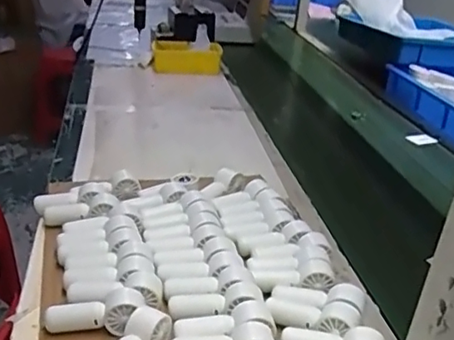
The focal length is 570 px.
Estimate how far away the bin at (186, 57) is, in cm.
169.2
